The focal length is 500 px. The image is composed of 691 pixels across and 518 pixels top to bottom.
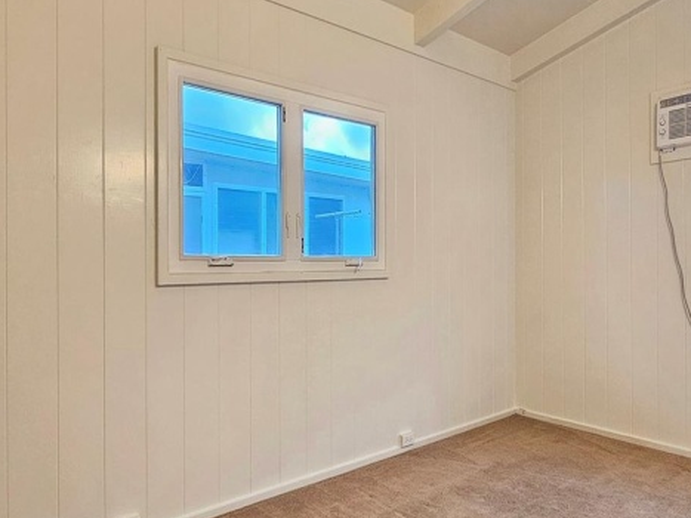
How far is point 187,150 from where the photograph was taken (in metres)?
2.42

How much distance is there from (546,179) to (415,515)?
2631 mm

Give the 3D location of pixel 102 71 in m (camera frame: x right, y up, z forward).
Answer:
(-0.99, 0.77, 2.23)

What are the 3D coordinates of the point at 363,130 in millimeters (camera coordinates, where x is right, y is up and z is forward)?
(128, 763, 3053)

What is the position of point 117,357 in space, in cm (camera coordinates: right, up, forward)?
(-95, -42, 221)

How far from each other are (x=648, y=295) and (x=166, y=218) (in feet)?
9.61

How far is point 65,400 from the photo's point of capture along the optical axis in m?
2.10

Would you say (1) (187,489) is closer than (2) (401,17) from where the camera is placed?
Yes

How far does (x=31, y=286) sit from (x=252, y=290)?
35.6 inches

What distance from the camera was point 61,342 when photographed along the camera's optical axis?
6.88 ft

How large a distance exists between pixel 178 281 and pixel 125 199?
413mm

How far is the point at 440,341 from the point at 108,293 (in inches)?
81.7

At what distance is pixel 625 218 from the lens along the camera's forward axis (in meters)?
3.24

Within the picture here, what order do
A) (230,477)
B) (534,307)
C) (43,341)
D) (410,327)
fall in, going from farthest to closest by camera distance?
(534,307) > (410,327) > (230,477) > (43,341)

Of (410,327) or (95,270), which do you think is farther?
(410,327)

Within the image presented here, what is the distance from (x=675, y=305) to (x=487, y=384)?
141 cm

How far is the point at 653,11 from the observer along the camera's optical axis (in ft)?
10.3

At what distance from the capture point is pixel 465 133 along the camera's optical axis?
362 cm

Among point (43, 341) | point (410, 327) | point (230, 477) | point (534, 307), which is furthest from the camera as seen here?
point (534, 307)

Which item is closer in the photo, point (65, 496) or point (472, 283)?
point (65, 496)

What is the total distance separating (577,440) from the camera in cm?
326

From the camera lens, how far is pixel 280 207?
2683 millimetres

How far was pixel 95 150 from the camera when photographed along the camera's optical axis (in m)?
2.20
